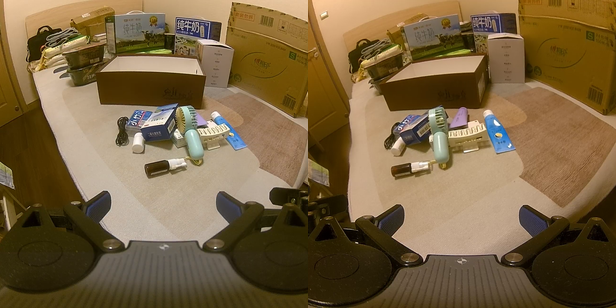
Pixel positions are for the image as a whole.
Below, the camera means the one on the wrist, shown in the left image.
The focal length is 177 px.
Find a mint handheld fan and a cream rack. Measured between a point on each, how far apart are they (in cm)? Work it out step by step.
Mint handheld fan: pixel (191, 134), depth ≈ 38.1 cm
Cream rack: pixel (213, 135), depth ≈ 40.0 cm
Difference across the image ≈ 5.7 cm
Depth difference = 40.0 − 38.1 = 1.9 cm
Distance = √(difference across the image² + depth difference²) = √(5.7² + 1.9²) = 6.0 cm
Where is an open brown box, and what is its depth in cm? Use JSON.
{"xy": [150, 91], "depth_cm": 51.7}
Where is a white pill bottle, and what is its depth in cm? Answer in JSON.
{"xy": [138, 142], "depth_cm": 39.3}
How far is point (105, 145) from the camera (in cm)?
42.1
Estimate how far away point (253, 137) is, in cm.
46.2
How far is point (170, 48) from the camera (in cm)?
86.3
